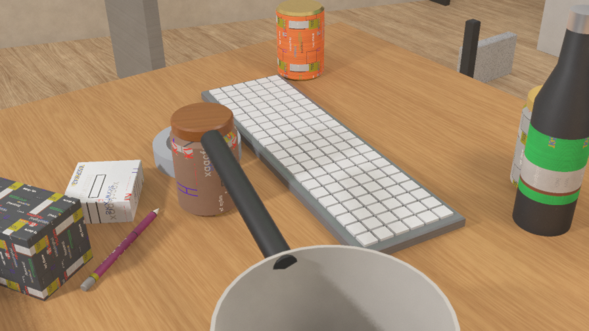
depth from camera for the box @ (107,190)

0.716 m from the camera.

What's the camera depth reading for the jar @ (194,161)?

About 0.675 m from the camera.

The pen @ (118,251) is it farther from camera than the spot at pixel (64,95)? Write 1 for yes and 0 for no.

0

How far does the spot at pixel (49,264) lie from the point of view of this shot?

About 0.604 m from the camera.

